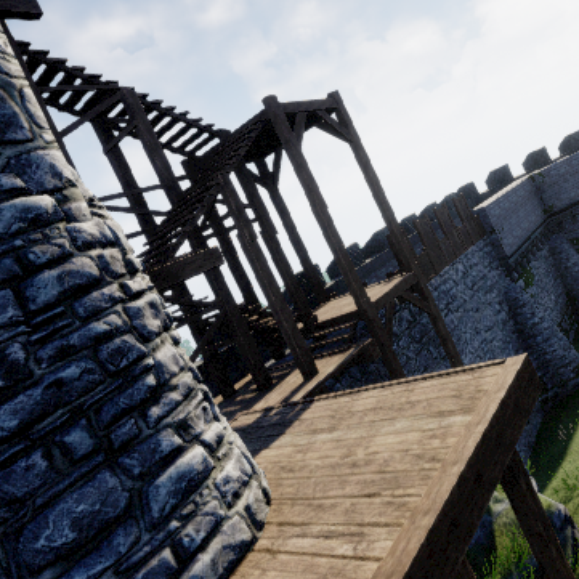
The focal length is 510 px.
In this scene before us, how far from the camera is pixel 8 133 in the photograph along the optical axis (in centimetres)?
604

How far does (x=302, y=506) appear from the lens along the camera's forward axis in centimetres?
630

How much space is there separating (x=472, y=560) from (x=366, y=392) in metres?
6.08

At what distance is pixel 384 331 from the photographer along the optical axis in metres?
13.5

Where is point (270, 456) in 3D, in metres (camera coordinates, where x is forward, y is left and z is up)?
(8.37, 0.24, -2.55)

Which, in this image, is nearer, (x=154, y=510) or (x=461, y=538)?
(x=461, y=538)

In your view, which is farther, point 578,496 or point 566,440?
point 566,440

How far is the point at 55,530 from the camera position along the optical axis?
5.25 metres

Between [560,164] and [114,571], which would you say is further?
[560,164]

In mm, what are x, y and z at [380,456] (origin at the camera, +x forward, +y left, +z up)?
(6455, -1164, -2026)

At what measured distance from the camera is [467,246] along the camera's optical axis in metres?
20.9

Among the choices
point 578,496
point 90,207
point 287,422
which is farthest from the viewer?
point 578,496

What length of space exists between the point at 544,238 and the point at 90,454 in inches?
1111

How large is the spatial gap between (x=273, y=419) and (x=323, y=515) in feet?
14.3

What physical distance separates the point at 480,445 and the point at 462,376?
2.08 meters

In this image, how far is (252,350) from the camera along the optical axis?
1318cm

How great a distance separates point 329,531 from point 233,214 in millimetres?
7758

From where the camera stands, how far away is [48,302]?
18.6 feet

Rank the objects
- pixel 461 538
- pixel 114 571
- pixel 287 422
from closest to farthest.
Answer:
pixel 461 538, pixel 114 571, pixel 287 422

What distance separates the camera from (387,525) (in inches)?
199

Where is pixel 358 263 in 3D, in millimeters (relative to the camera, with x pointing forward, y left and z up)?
(21812, -3051, 1165)

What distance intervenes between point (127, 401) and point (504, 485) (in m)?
4.43

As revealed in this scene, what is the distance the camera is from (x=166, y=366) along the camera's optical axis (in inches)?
251
